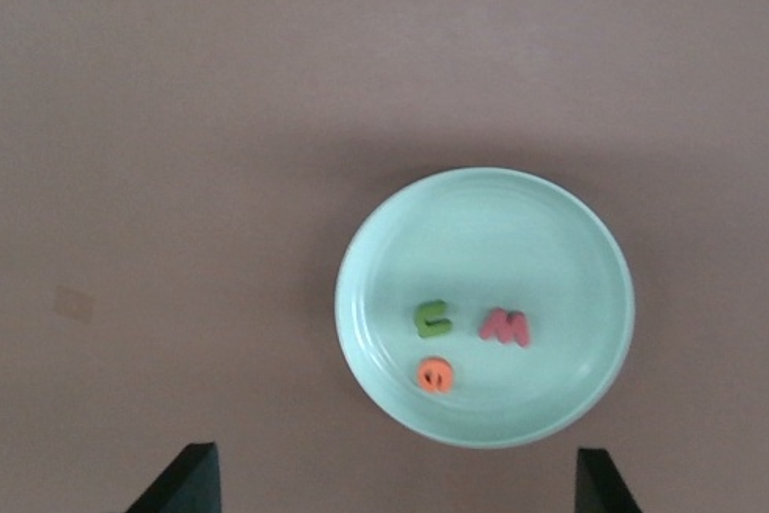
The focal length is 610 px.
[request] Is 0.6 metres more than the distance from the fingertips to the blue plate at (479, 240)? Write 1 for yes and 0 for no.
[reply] 1
